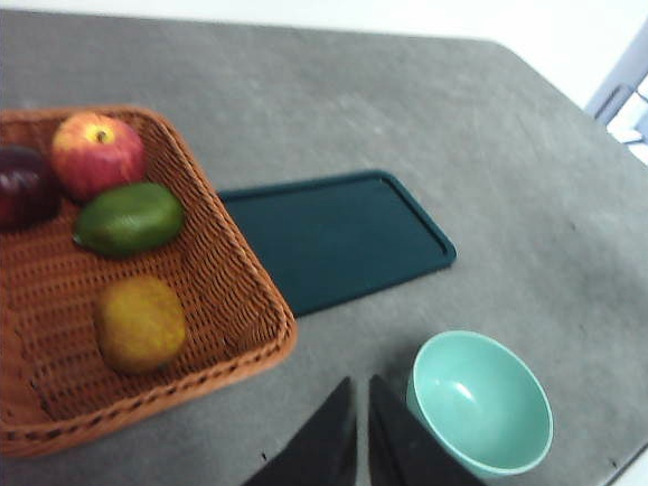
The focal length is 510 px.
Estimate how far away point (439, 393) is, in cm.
44.6
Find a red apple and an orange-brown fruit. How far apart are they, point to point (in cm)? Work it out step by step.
Red apple: at (97, 153), depth ~ 39.9 cm
Orange-brown fruit: at (141, 325), depth ~ 33.8 cm
Gap across the image ~ 14.1 cm
Depth gap = 39.9 - 33.8 = 6.1 cm
Distance = sqrt(gap across the image**2 + depth gap**2) = sqrt(14.1**2 + 6.1**2) = 15.4 cm
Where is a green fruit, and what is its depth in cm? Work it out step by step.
Position in the image: (131, 218)
Edge pixels: (117, 188), (139, 253)
Size in pixels = sqrt((139 - 117)**2 + (253 - 188)**2) = 69 px
True size ~ 5.2 cm
Distance from the camera = focal length * true size / size in pixels = 510 * 5.2 / 69 = 38.4 cm
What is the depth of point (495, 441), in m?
0.42
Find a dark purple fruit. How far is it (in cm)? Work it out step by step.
Position in the image: (21, 187)
Edge pixels: (30, 149), (30, 225)
Size in pixels = 225 - 149 = 76 px
True size ~ 5.8 cm
Distance from the camera = focal length * true size / size in pixels = 510 * 5.8 / 76 = 38.9 cm
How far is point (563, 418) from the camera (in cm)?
48.7
